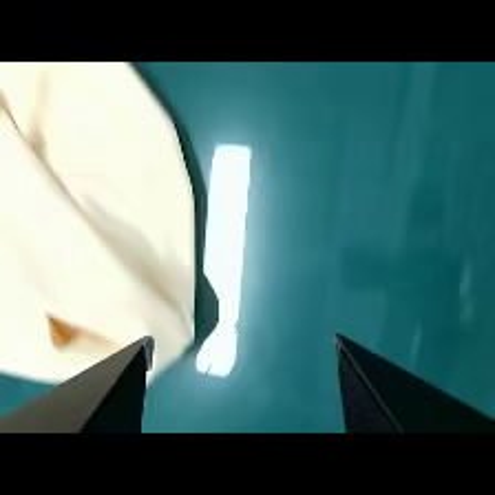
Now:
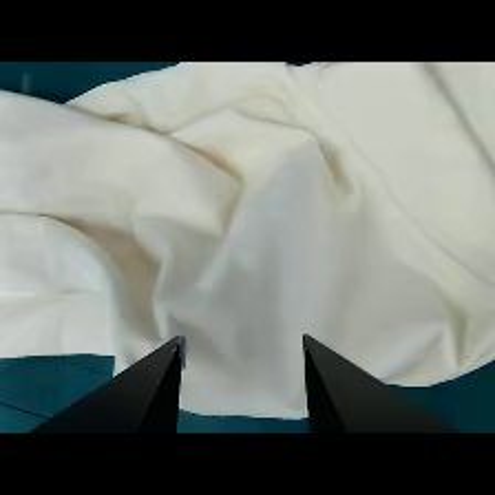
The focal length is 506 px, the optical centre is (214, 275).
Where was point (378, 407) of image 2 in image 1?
on the gripper
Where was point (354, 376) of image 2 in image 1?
on the gripper
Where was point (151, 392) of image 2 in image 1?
on the gripper
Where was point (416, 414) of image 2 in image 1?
on the gripper
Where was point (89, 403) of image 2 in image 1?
on the gripper
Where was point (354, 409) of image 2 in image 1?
on the gripper
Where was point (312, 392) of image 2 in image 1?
on the gripper
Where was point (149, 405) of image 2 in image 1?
on the gripper
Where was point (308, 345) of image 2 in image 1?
on the gripper
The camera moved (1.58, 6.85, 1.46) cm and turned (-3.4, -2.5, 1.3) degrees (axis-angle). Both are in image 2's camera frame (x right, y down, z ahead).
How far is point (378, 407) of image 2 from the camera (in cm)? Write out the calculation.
Same point in image 1: it moves with the camera, so can't triangulate
Depth by eye ≈ 11.2 cm
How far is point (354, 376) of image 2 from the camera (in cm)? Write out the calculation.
Same point in image 1: it moves with the camera, so can't triangulate
Depth by eye ≈ 13.0 cm
